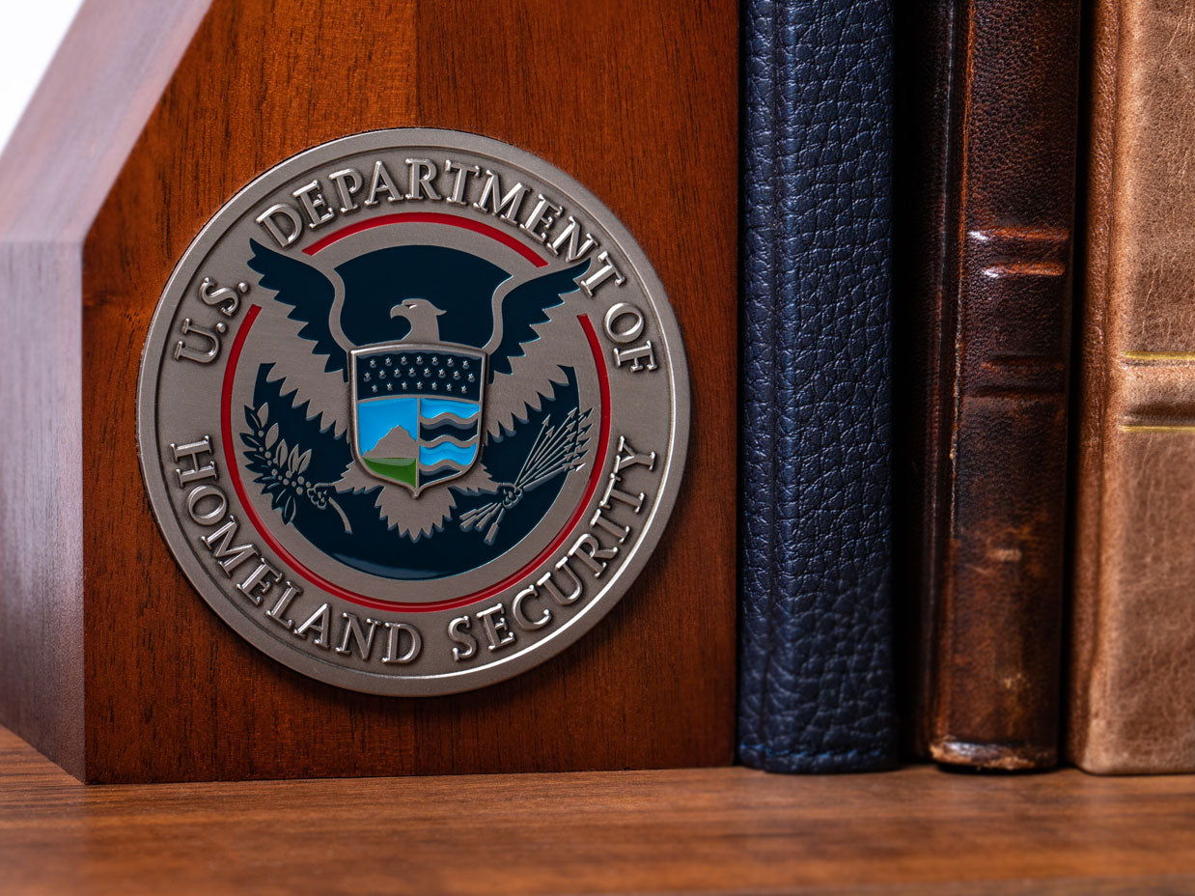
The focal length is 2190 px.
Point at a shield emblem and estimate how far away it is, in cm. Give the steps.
Pixel: (416, 411)
Edges: (412, 495), (421, 344)
Size in pixels = √((421 - 412)² + (495 - 344)²) = 151 px
True size ≈ 2.1 cm
Distance from the camera = focal length × true size / size in pixels = 2190 × 2.1 / 151 = 30.5 cm
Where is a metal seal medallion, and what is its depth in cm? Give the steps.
Pixel: (412, 411)
Edges: (377, 689), (447, 133)
Size in pixels = √((447 - 377)² + (689 - 133)²) = 560 px
True size ≈ 7.7 cm
Distance from the camera = focal length × true size / size in pixels = 2190 × 7.7 / 560 = 30.1 cm
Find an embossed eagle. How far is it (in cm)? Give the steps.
Pixel: (421, 379)
Edges: (276, 362), (548, 400)
Size in pixels = √((548 - 276)² + (400 - 362)²) = 275 px
True size ≈ 3.8 cm
Distance from the camera = focal length × true size / size in pixels = 2190 × 3.8 / 275 = 30.3 cm
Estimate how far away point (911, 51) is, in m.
0.310
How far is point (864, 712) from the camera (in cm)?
30.5
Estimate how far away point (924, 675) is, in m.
0.307
